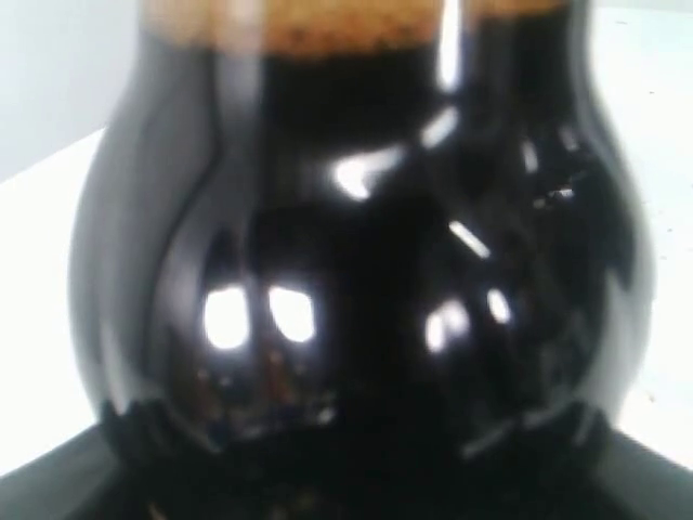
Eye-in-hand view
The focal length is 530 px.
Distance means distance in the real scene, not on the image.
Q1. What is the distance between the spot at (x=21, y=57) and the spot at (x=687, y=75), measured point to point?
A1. 21.5 inches.

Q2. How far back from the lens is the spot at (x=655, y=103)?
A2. 16.8 inches.

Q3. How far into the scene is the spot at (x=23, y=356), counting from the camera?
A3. 11.3 inches.

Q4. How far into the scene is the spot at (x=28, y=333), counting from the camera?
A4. 11.9 inches.

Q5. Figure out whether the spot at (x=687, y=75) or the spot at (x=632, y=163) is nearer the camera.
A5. The spot at (x=632, y=163).

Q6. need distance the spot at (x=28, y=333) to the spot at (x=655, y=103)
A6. 18.5 inches.

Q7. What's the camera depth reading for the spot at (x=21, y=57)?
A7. 16.6 inches.

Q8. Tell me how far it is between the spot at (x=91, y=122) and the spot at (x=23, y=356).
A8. 10.1 inches.

